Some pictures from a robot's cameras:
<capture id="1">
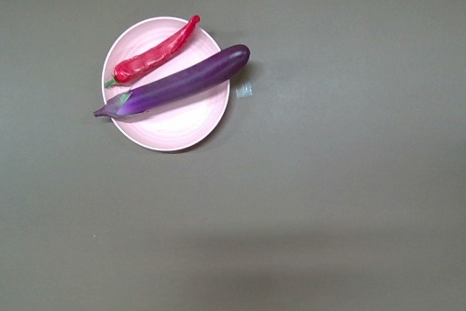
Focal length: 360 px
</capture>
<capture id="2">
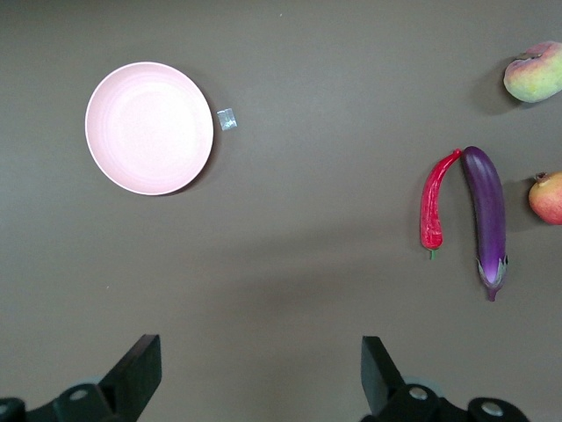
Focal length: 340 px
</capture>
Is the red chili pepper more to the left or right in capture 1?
Left

